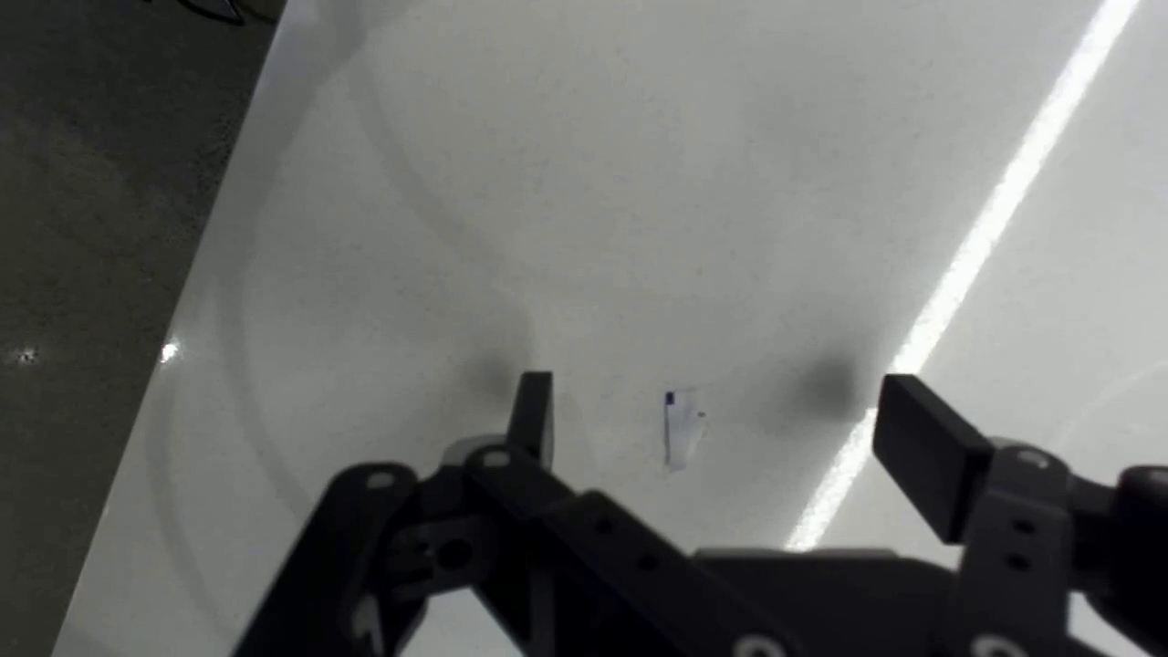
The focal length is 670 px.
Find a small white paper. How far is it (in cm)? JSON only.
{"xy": [682, 430], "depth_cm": 17.5}
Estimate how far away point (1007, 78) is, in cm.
15.9
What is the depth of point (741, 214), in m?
0.164
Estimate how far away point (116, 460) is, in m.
1.136
